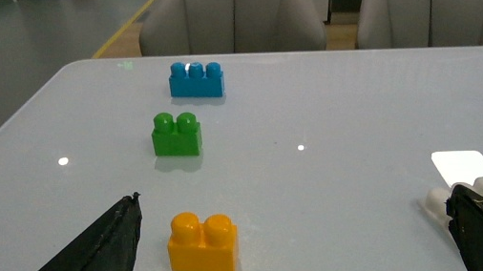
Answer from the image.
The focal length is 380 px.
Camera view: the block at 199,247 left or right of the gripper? left
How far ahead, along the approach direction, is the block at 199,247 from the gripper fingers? 16.7 cm
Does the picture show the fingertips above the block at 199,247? yes
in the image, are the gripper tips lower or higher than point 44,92 lower
